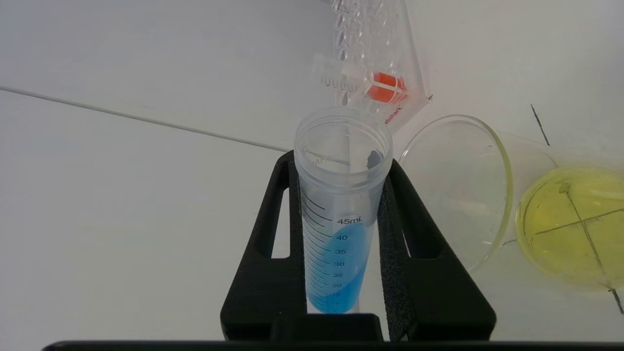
1. In terms of depth, which comes first from the camera: point <254, 16> or the tube at <337, 253>?
the tube at <337, 253>
2. Which is the far one, point <143, 158> or point <496, 32>?
point <143, 158>
3. How distant is point <496, 32> from point <525, 114>?
9.0 centimetres
4. Distance of point <525, 114> from the lens?
23.9 centimetres
5. need distance point <55, 68> to the tube at <337, 253>
46.6 centimetres
6. How distant is point <143, 158> from point <189, 75>?
15.2 centimetres
7. What distance is point <532, 225> from the camera at?
21.7 centimetres
8. Depth estimate for point <189, 75>, please.
47.3 centimetres
